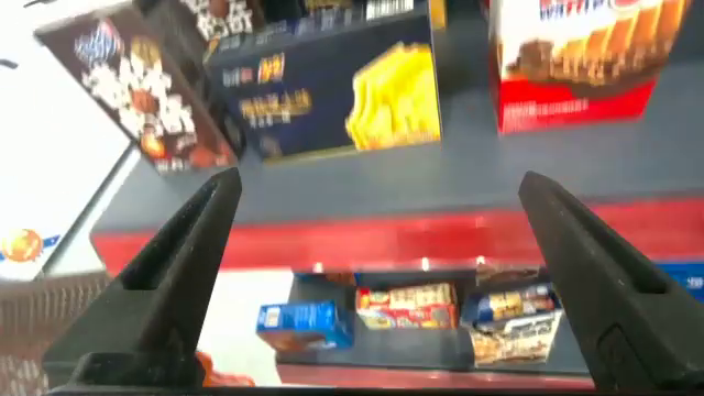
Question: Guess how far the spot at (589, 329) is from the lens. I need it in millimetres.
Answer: 88 mm

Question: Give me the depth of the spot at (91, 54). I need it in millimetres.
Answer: 267 mm

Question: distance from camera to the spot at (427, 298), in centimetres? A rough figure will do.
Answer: 56 cm

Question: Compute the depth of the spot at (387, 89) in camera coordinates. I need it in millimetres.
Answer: 258 mm

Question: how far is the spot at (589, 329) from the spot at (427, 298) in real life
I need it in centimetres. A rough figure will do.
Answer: 49 cm

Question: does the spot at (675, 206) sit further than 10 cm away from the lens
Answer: yes

